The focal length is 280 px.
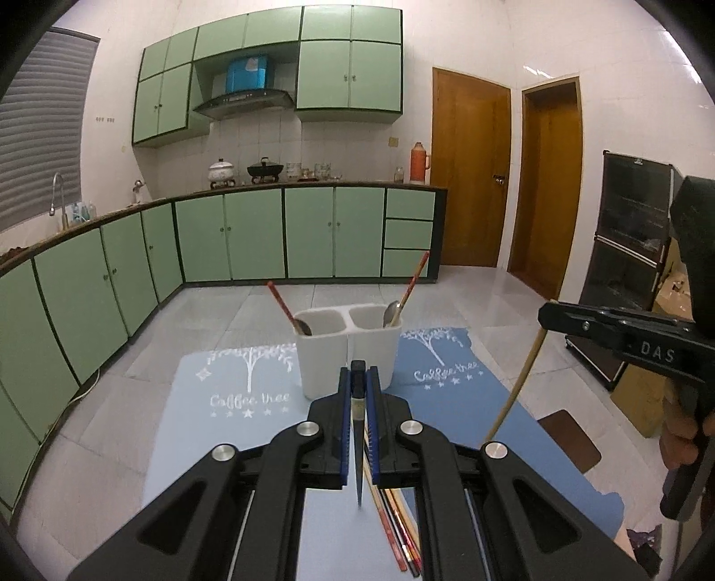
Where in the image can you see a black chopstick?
[359, 447]

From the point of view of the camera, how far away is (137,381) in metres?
1.008

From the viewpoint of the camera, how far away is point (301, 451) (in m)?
0.065

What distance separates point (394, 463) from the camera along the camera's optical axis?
64 millimetres

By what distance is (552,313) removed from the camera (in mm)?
149

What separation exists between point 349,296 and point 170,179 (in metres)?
2.176

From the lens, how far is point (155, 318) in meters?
1.559

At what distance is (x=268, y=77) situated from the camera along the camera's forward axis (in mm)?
1647

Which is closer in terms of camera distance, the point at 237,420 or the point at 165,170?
the point at 237,420

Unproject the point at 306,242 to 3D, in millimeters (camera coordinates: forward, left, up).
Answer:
(1982, 374, 458)

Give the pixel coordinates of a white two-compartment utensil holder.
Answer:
(346, 353)

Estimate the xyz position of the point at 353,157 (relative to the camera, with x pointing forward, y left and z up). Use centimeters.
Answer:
(219.5, 3.0, 129.9)

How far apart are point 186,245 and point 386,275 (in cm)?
166.7

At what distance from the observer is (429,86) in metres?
1.891

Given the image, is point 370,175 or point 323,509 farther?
point 370,175

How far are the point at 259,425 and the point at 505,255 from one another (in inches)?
117.08

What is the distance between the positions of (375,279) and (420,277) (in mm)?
373

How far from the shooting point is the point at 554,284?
2072 millimetres

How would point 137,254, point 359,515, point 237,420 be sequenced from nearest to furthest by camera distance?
point 359,515, point 237,420, point 137,254
